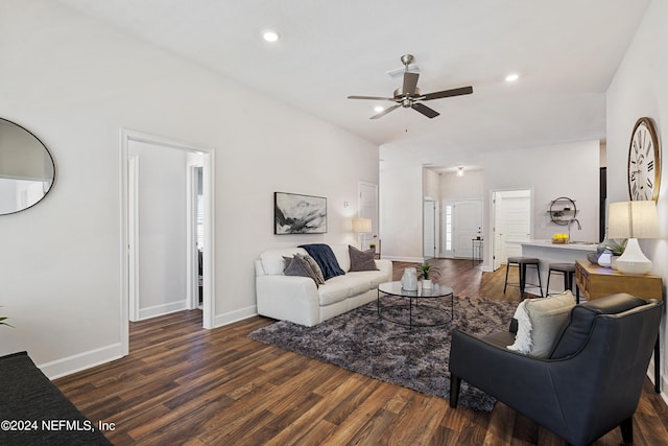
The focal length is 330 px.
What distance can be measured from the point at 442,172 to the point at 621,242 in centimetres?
778

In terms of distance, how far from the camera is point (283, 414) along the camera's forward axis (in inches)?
83.5

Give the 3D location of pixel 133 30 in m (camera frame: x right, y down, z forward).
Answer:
(-1.84, -1.76, 3.00)

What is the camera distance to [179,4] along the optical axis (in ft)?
8.71

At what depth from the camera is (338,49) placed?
10.9ft

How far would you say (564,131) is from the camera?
20.7 feet

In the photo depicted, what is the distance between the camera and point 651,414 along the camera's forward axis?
211 cm

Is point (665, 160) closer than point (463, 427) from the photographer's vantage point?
No

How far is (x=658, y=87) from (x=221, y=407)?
4016 millimetres

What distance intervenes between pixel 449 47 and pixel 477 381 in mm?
2999

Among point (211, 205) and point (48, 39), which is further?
point (211, 205)

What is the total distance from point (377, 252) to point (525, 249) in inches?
109

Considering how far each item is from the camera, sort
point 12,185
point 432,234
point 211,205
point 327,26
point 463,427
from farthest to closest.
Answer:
point 432,234
point 211,205
point 327,26
point 12,185
point 463,427

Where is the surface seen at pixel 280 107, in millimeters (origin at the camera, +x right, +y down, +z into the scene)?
(-769, -1657, 4680)

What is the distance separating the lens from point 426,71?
3.74 meters

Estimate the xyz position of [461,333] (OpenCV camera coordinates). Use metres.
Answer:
(0.81, 0.70, 2.06)

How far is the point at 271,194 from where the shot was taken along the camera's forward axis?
4.55 metres

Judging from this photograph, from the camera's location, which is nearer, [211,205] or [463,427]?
[463,427]

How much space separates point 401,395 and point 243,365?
53.6 inches

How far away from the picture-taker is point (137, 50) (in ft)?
10.2

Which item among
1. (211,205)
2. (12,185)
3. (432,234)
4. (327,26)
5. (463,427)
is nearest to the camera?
(463,427)

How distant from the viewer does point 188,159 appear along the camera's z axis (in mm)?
4574

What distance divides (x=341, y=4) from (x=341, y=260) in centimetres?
351
